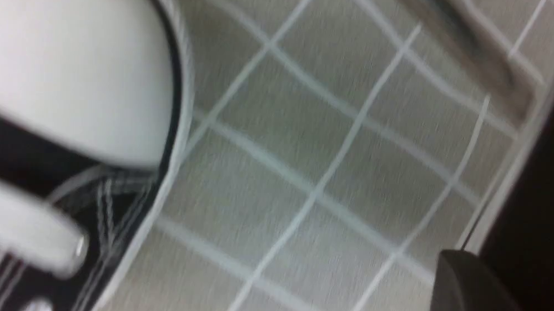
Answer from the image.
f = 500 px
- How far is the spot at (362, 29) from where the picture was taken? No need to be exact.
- Looks like 21 centimeters.
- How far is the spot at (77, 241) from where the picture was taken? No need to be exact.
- Looks like 11 centimeters.
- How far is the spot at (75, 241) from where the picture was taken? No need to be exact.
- Looks like 11 centimeters.
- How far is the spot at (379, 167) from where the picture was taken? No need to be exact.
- Looks like 21 centimeters.
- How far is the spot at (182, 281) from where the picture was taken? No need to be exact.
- Looks like 18 centimeters.
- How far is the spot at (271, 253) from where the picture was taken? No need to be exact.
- Looks like 19 centimeters.
